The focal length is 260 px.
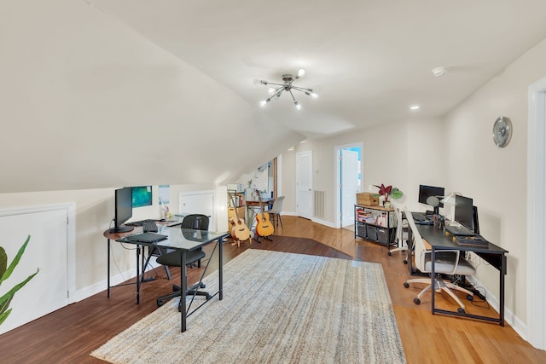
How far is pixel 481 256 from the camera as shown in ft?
8.44

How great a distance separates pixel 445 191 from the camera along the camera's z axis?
14.1ft

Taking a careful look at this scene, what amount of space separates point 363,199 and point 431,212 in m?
1.27

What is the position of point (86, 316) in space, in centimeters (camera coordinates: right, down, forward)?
(-182, 131, 250)

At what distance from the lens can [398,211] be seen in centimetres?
412

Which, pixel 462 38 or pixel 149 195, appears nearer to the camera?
pixel 462 38

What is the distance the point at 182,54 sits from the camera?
6.88 ft

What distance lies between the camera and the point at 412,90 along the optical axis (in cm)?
307

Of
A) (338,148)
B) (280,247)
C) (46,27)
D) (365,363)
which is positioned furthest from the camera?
(338,148)

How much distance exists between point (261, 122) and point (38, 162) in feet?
9.48

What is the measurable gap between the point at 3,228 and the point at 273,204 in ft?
15.4

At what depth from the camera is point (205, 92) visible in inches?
108

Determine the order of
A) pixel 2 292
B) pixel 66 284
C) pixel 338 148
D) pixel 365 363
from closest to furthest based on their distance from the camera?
pixel 365 363
pixel 2 292
pixel 66 284
pixel 338 148

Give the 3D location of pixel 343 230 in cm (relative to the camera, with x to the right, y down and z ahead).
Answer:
(168, 116, 612)

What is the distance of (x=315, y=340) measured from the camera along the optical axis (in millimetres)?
2117

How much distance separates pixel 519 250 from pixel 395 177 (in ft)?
9.14

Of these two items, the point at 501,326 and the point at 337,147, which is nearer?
the point at 501,326

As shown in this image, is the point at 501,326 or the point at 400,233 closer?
the point at 501,326

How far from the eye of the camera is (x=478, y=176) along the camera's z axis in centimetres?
304

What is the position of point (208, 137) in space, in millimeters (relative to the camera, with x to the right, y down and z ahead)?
(-895, -616, 3557)

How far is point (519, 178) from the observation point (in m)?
2.22

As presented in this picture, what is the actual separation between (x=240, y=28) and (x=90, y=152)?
5.82ft

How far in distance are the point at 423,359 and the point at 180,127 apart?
3.09m
